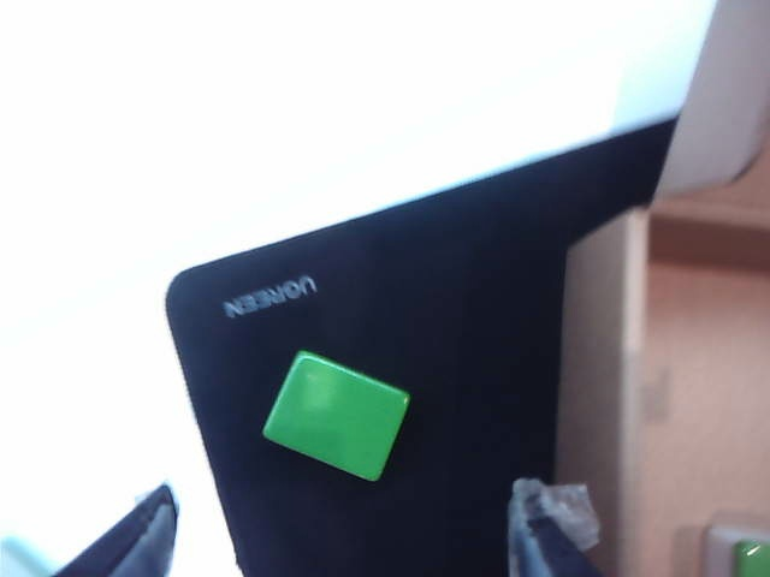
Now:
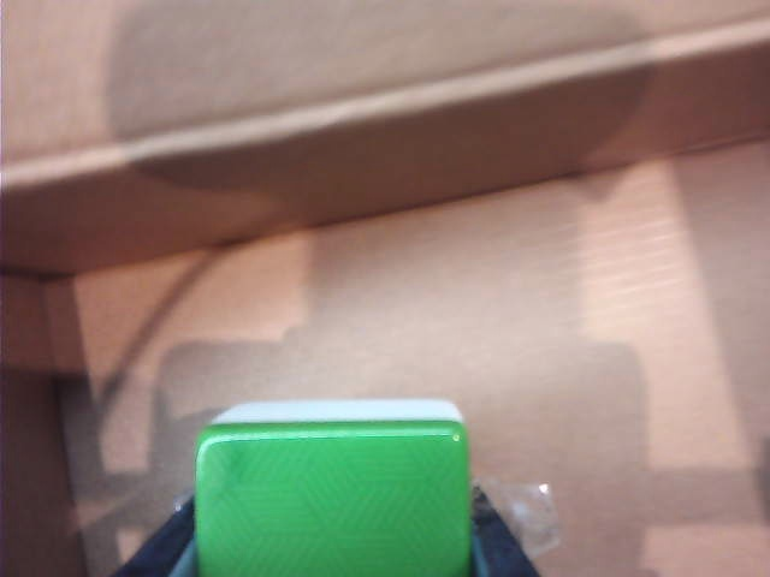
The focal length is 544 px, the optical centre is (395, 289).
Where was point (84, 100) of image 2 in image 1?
out of view
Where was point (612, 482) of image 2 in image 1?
out of view
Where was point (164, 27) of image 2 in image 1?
out of view
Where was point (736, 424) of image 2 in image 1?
out of view
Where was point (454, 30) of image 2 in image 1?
out of view
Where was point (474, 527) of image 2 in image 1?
on the gripper
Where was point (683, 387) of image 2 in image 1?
out of view
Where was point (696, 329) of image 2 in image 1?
out of view
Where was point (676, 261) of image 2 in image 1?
out of view
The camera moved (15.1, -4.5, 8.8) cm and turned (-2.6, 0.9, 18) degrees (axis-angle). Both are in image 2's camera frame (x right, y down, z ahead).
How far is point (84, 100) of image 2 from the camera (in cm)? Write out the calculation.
Match in image 1: out of view, so can't triangulate
Depth ≈ 8.0 cm
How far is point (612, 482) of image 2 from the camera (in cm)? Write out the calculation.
Match in image 1: out of view, so can't triangulate
Depth ≈ 13.1 cm
